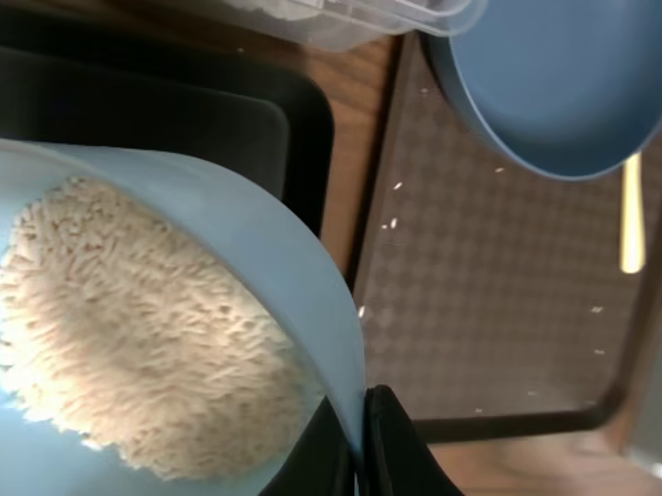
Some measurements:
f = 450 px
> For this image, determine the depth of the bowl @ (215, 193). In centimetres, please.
Roughly 9.1 centimetres.
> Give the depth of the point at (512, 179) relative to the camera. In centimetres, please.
Looks like 31.1 centimetres.
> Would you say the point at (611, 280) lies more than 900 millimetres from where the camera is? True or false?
false
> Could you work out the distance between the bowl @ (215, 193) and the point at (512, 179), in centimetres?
I get 27.0 centimetres.
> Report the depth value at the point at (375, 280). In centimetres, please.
I'd estimate 28.5 centimetres.
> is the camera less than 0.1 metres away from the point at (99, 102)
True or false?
false
